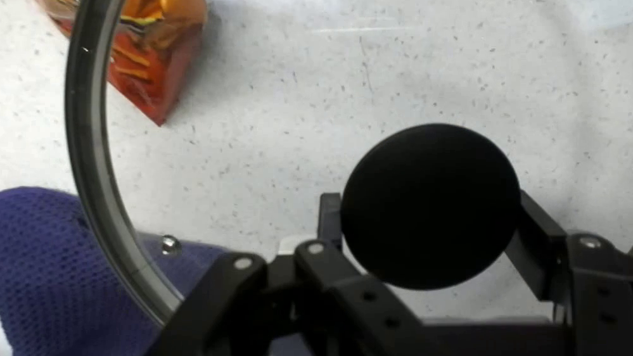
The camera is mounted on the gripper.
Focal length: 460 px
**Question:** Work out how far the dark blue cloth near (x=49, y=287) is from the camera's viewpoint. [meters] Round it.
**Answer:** 0.28 metres

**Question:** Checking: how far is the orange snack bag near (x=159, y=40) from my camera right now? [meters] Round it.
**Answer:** 0.24 metres

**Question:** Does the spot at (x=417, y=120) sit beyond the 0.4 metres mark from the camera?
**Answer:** no

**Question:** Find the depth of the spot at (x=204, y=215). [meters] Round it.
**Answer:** 0.31 metres

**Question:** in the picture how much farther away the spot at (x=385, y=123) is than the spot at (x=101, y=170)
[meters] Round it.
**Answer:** 0.08 metres

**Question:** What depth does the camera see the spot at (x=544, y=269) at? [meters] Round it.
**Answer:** 0.13 metres

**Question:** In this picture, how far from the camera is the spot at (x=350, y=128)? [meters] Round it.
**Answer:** 0.28 metres

